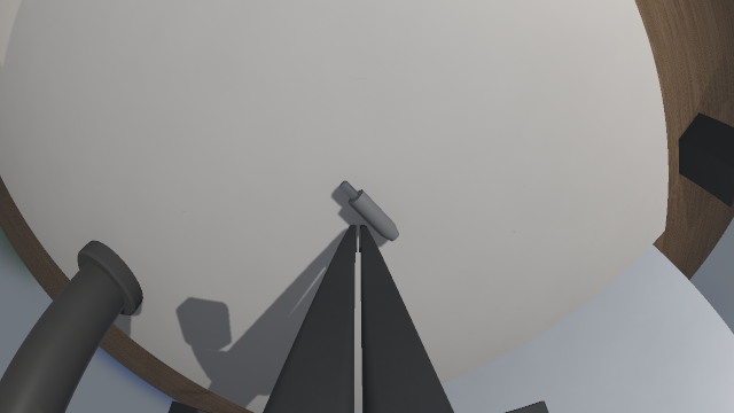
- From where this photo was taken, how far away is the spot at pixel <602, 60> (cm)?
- 11.3 cm
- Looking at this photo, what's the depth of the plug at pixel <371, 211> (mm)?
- 151 mm
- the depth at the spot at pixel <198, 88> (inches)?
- 4.9 in
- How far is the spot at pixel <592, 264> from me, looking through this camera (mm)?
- 197 mm
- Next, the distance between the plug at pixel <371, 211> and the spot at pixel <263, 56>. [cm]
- 10.3 cm
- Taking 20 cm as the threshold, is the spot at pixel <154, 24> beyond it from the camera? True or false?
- false
